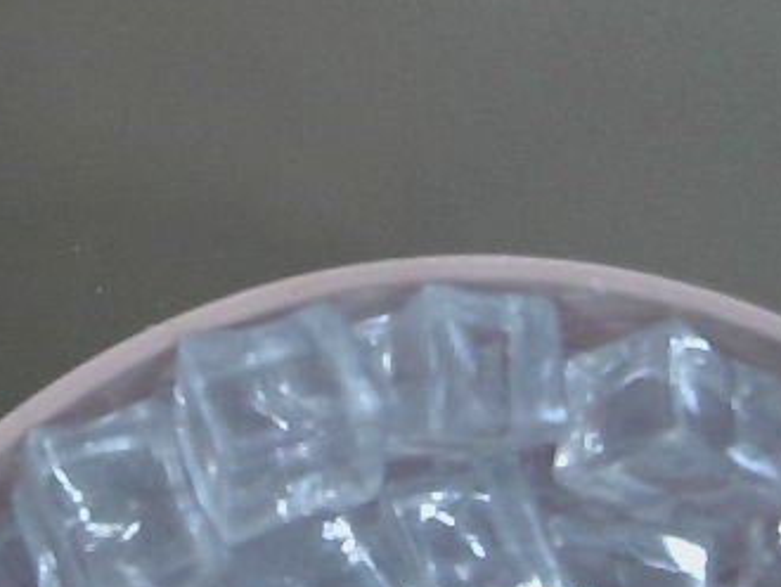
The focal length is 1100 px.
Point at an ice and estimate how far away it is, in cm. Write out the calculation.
Location: (278, 405)
Edge pixels: (249, 328), (309, 515)
Size in the image = √((309 - 249)² + (515 - 328)²) = 196 px
Actual size ≈ 2.6 cm
Distance = focal length · actual size / size in the image = 1100 · 2.6 / 196 = 14.6 cm
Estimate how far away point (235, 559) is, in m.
0.14
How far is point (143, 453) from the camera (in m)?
0.14
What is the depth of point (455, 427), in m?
0.15
